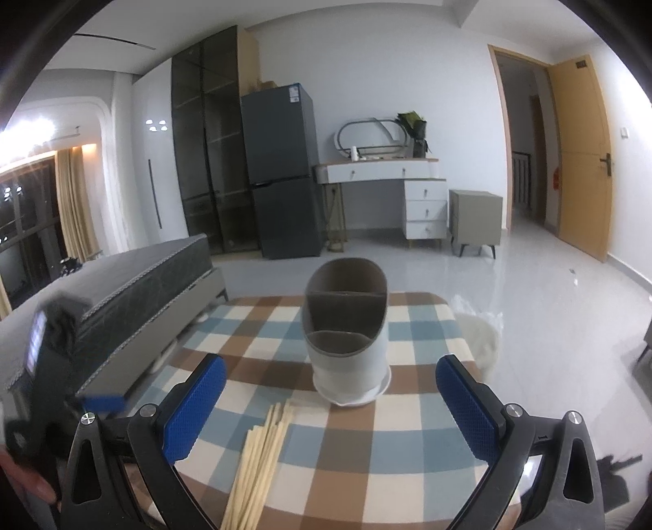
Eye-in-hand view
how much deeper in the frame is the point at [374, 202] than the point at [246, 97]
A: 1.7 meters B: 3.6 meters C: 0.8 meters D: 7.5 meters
C
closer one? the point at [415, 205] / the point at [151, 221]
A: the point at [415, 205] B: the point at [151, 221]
A
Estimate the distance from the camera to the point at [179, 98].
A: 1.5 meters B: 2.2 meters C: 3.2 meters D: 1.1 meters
A
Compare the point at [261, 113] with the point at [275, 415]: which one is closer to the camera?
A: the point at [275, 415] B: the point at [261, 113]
A
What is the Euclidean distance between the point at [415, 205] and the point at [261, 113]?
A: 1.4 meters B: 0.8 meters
A
